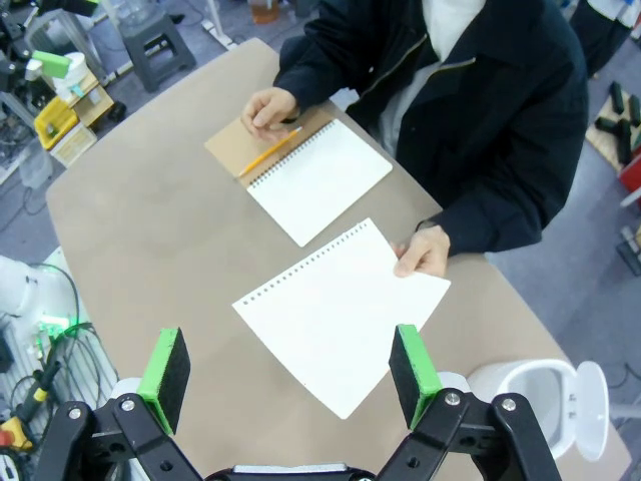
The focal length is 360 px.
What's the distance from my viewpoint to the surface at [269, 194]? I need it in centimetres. 59.7 cm.
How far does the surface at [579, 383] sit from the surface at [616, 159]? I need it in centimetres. 196.5 cm.
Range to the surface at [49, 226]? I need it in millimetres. 1596 mm.
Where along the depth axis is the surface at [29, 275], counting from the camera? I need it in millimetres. 568 mm.
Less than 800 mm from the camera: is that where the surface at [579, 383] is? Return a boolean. True
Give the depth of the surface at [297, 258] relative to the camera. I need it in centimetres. 56.3 cm.
